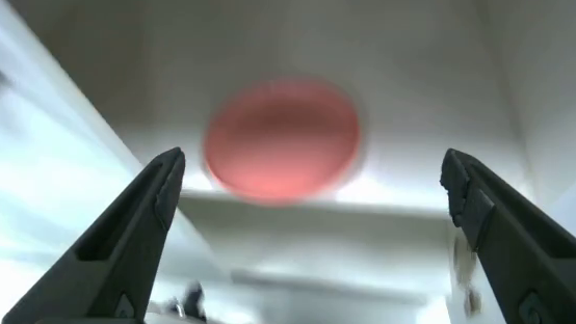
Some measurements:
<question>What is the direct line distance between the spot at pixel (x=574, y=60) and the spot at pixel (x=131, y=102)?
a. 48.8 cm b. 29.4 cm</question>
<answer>a</answer>
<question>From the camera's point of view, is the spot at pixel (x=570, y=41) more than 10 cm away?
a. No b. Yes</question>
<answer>b</answer>
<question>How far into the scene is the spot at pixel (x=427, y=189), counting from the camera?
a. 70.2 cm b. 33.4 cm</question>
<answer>b</answer>
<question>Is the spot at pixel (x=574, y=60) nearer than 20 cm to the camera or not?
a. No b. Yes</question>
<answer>a</answer>
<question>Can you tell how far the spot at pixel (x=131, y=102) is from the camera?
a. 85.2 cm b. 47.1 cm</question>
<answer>b</answer>
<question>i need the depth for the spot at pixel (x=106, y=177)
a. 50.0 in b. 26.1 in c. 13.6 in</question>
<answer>c</answer>
